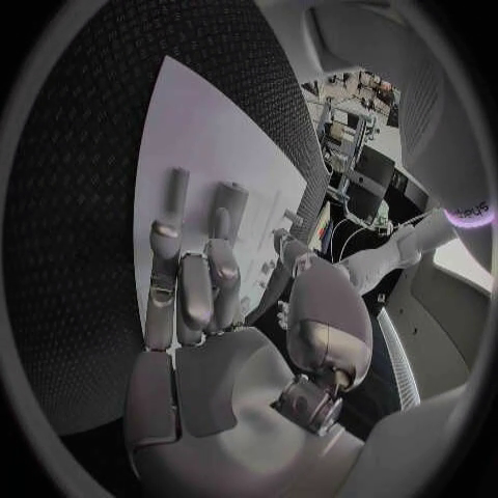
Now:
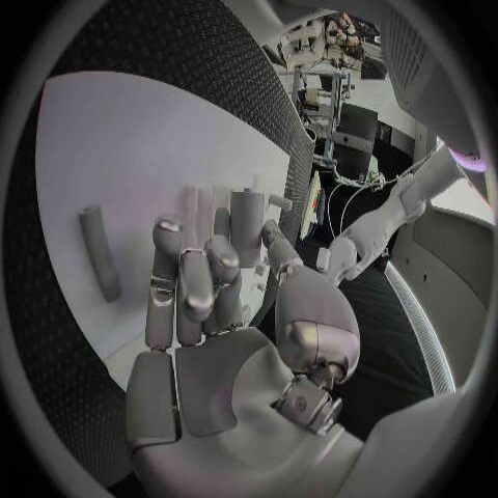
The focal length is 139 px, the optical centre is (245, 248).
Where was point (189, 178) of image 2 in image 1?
[238, 177]
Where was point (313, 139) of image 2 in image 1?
[330, 172]
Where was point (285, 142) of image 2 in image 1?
[305, 168]
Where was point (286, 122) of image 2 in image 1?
[309, 154]
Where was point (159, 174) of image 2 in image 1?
[222, 167]
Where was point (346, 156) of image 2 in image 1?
[358, 195]
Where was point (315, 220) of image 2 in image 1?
[319, 247]
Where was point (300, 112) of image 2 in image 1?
[323, 143]
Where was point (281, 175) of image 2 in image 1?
[296, 197]
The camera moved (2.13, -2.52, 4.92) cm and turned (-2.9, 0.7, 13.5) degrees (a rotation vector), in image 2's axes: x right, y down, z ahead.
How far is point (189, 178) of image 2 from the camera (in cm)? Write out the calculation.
In image 1: (238, 177)
Lens distortion: too large to triangulate
Estimated depth ≈ 11.1 cm
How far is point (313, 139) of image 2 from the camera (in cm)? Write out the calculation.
In image 1: (330, 172)
Lens distortion: too large to triangulate
Estimated depth ≈ 44.5 cm
